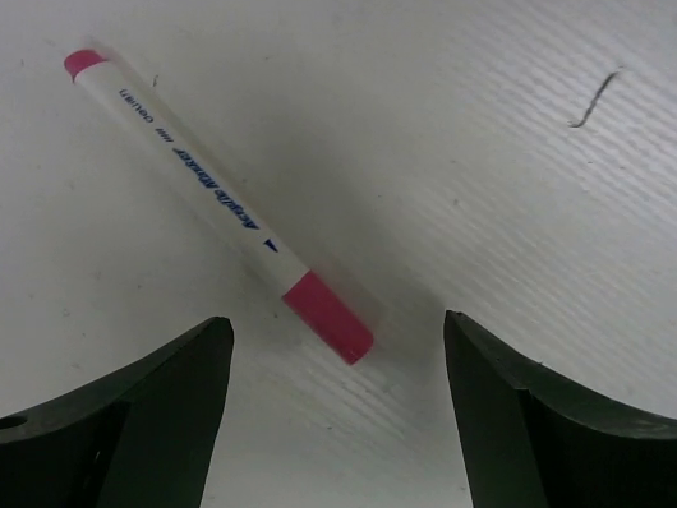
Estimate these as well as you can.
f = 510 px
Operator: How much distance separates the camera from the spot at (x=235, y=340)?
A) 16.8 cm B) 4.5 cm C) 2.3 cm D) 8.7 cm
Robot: A
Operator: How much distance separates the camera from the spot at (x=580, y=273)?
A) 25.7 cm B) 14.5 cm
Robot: B
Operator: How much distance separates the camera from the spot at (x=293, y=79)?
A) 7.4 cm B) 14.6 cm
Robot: B
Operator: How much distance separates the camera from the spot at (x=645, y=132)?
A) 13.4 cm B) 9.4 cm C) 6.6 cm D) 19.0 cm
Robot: A
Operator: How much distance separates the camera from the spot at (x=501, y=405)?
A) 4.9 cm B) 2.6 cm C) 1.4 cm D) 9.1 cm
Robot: D
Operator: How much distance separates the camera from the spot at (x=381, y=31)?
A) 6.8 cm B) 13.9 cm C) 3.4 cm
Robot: B
